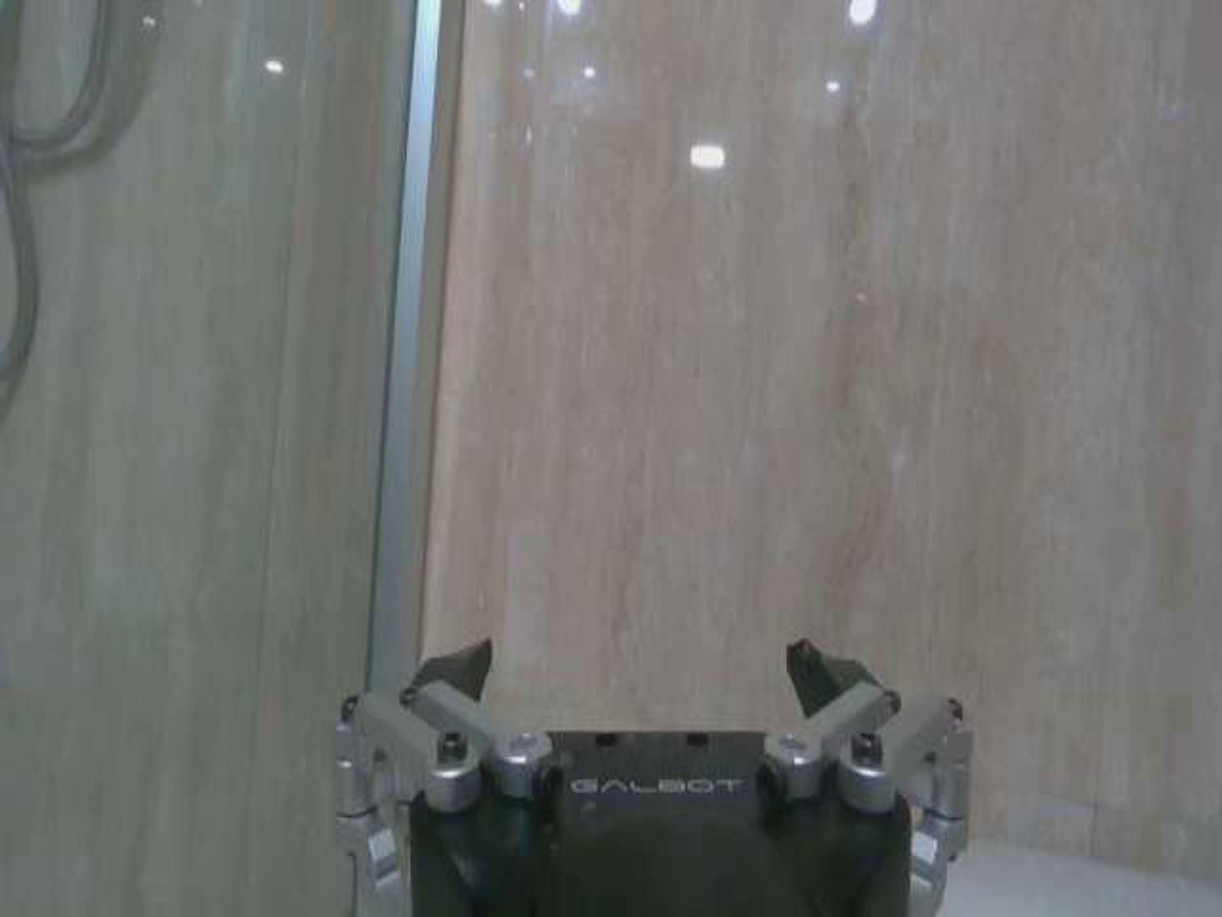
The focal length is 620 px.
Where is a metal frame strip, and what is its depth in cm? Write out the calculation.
Position in the image: (403, 384)
Edge pixels: (389, 344), (437, 347)
Apparent size = sqrt((437 - 389)^2 + (347 - 344)^2) = 48 px
Real size ≈ 3.9 cm
Depth = focal length * real size / apparent size = 620 * 3.9 / 48 = 50.4 cm
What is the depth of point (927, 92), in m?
0.493
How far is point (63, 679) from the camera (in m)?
0.562
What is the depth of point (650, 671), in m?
0.513
